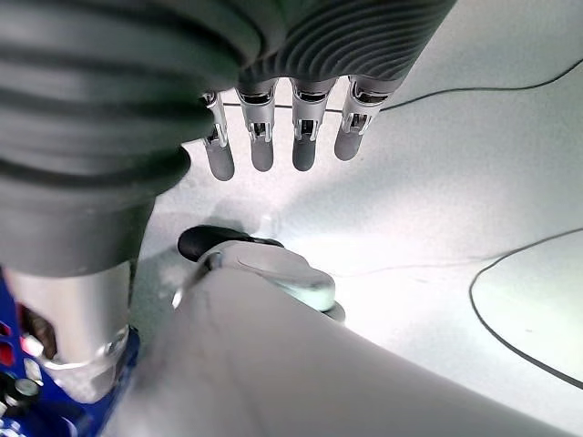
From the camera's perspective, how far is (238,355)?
117mm

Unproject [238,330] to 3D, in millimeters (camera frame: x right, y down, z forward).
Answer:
(-18, 45, 132)

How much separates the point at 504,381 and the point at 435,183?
0.437 meters

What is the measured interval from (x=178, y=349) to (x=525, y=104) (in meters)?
0.812

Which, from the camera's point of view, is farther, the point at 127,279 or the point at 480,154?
the point at 480,154

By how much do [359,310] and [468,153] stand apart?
0.397 metres

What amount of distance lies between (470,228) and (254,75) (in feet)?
2.161

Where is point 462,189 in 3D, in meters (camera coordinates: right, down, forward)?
(0.383, -0.085, 0.596)

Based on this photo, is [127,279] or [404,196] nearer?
[127,279]

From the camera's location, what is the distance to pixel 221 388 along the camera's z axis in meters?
0.104

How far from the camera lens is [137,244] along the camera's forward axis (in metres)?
0.063

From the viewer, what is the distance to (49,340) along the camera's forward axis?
0.062 m

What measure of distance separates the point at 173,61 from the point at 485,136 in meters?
0.740

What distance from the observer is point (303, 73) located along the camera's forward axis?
78mm

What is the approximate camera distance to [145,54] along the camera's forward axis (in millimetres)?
40

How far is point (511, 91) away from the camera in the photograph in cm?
60.7

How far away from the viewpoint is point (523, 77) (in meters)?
0.604

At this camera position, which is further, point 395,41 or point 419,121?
point 419,121

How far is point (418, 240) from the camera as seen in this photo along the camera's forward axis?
1.927 ft

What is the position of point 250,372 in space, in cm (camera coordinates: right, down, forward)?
(-1.0, 5.3, 10.8)

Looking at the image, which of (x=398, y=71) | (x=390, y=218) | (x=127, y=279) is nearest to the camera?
(x=127, y=279)

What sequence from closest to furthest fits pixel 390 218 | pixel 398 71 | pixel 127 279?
pixel 127 279 < pixel 398 71 < pixel 390 218

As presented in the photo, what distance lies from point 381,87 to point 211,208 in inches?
18.94
